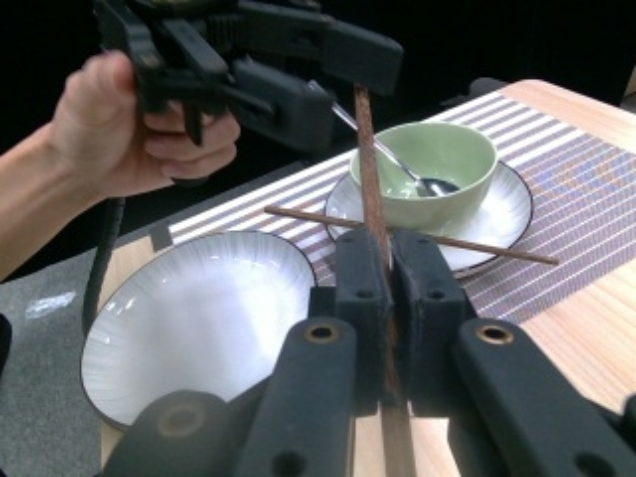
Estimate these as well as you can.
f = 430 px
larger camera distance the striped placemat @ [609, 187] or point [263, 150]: Point [263, 150].
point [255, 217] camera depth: 19 inches.
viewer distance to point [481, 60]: 65 inches.
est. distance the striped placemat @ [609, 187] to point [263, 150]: 47 inches.
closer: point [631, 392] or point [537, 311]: Point [631, 392].
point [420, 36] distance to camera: 58 inches.
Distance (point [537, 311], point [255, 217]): 11 inches.
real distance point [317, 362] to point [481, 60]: 73 inches.
